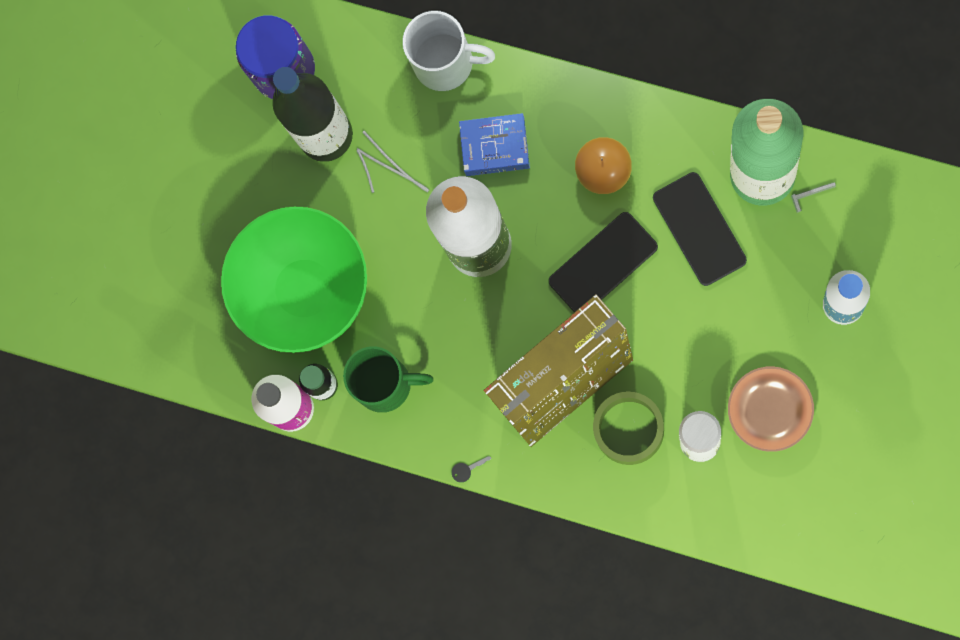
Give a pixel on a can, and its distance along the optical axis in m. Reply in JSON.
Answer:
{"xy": [700, 436], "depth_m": 2.837}

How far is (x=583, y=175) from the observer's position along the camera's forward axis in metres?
2.981

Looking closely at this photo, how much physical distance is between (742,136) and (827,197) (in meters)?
0.281

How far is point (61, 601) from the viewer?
3824 mm

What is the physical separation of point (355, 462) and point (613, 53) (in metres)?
0.829

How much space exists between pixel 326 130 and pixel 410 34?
185 millimetres

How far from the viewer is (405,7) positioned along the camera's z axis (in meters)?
3.921

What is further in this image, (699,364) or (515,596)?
(515,596)

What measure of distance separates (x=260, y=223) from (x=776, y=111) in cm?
72.5

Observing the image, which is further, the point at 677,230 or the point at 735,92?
the point at 735,92

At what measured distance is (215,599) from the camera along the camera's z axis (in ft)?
12.462

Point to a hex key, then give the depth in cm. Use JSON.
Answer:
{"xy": [809, 193], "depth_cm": 299.9}

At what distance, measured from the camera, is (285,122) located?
113.83 inches

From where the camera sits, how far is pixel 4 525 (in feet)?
12.643

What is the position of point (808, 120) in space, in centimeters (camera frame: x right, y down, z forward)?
(55.7, -33.9, 382.1)

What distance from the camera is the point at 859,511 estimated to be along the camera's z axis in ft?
9.633

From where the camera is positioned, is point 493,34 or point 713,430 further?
point 493,34

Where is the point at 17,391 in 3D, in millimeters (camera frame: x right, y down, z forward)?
(-798, 123, 3887)

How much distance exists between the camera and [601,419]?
2.965 meters
